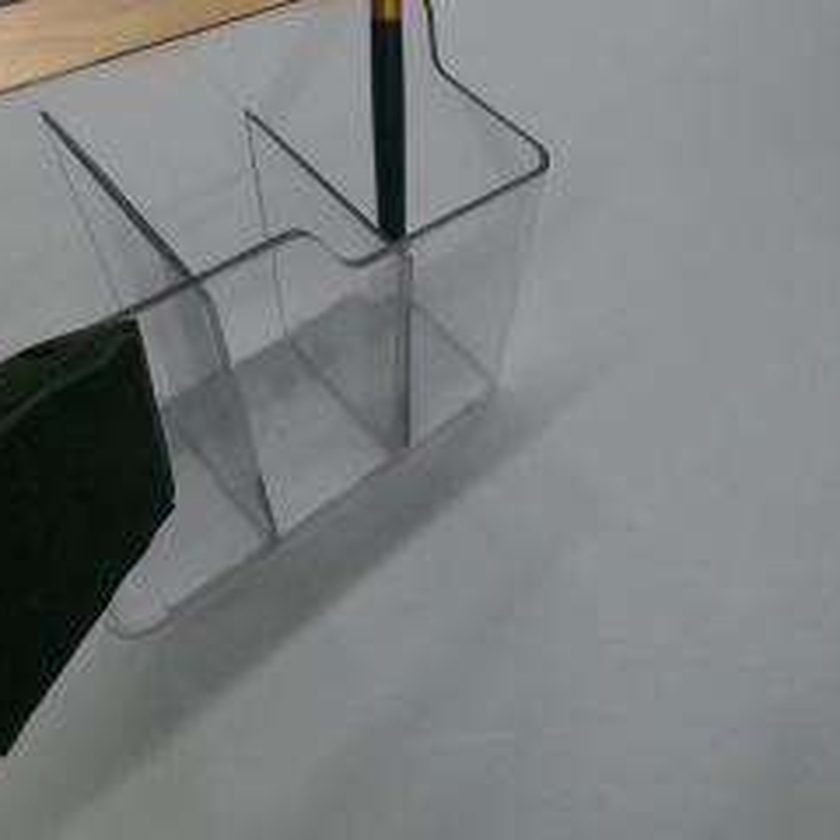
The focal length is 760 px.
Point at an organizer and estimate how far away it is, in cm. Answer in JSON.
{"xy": [246, 253], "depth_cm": 12.2}
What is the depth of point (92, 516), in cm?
7.3
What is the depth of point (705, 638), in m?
0.203
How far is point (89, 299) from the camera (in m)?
0.174
